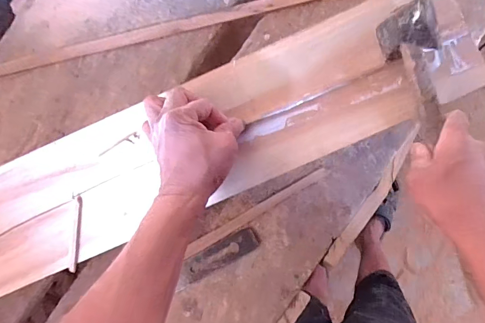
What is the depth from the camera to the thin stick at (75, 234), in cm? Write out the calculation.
Opposite edges: (78, 195), (72, 273)
Real size parallel to the image plane ≈ 9.9 cm
Size in pixels = √((78 - 72)² + (273 - 195)²) = 78 px
Focal length ≈ 360 px
Depth = focal length · real size / size in pixels = 360 · 9.9 / 78 = 45.7 cm
